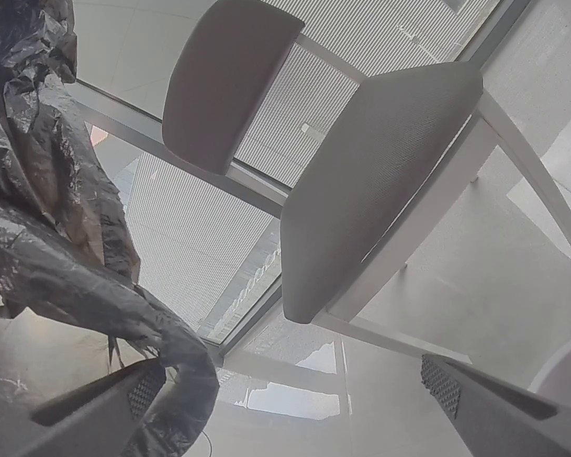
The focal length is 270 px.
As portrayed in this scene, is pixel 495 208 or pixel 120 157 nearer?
pixel 495 208

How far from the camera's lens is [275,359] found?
126.1 cm

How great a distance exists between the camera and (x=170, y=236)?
135.0 centimetres

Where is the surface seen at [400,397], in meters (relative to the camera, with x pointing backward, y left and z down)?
(-0.584, -0.288, 0.427)

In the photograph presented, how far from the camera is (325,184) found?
43.1cm

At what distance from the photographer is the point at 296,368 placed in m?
1.07

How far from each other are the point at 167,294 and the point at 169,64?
1.32 metres

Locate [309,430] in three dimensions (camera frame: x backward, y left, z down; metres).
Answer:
(-0.807, -0.079, 0.699)

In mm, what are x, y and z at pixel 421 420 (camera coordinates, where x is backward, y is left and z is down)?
(-497, -309, 439)

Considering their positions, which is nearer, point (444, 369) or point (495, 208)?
point (444, 369)

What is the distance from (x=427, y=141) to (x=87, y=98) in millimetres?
1244

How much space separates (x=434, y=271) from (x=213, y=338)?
5.605ft

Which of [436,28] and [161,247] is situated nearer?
[436,28]

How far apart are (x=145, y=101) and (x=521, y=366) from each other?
1432mm

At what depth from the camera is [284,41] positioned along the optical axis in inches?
19.05

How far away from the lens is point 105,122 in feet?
2.94

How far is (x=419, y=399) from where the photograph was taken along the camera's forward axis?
0.53 m

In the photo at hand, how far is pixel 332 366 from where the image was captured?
88.2 cm

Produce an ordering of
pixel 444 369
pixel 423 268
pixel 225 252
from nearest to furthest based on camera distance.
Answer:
pixel 444 369, pixel 423 268, pixel 225 252

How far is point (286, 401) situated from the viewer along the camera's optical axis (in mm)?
1015

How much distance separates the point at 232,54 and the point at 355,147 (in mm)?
339

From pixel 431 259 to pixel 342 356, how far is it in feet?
1.45

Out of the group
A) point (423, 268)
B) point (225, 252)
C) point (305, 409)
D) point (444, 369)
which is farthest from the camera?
point (225, 252)
